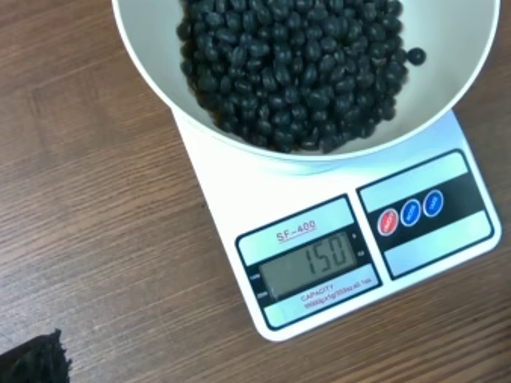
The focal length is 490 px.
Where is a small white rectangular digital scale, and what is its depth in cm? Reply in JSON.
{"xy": [343, 229], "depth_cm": 27.5}
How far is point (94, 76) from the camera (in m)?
0.30
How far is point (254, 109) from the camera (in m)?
0.25
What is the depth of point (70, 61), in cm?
30.3
